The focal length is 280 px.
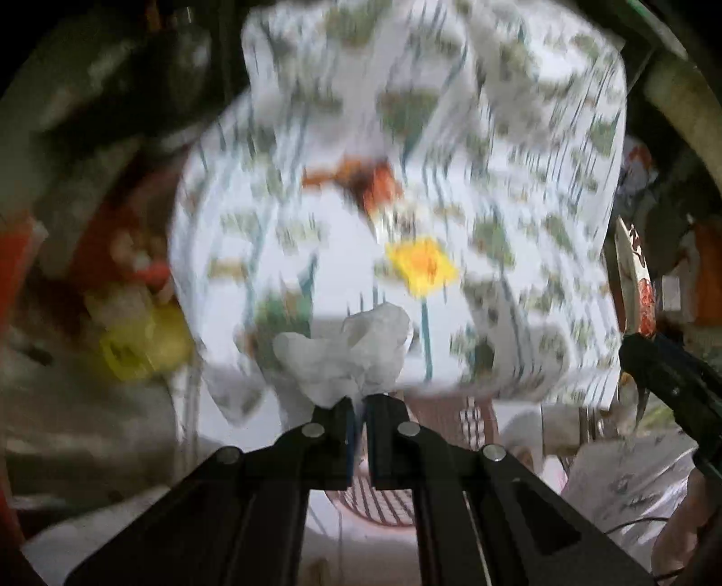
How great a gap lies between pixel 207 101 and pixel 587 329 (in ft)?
2.279

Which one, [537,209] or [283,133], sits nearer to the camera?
[283,133]

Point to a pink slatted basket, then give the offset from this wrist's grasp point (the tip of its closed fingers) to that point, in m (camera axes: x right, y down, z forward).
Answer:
(387, 501), offset (0.045, 0.274, 0.221)

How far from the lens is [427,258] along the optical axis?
271 millimetres

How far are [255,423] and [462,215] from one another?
50.1cm

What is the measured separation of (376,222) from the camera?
0.277 metres

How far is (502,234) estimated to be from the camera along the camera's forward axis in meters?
0.311

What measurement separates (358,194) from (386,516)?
407mm

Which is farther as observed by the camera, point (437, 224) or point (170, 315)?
point (170, 315)

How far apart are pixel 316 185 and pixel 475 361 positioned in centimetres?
24.9

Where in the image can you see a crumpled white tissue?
(347, 352)

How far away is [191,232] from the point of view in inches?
9.61

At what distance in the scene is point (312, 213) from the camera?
27.6cm

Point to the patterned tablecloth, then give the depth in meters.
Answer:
(518, 203), 0.348 meters

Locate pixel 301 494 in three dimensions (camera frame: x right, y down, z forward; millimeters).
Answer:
(-14, 48, 56)

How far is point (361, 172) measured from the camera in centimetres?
28.8

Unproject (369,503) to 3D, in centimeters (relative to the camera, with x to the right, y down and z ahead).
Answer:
(1.5, 29.0, 32.6)

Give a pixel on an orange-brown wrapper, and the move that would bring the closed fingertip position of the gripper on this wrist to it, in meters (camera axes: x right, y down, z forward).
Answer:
[361,180], offset (0.003, -0.171, 0.153)

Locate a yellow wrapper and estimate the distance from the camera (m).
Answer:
(422, 266), 0.266 m

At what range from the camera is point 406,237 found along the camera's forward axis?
0.916ft

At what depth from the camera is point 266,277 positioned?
0.238m

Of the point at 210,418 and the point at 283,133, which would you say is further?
the point at 210,418
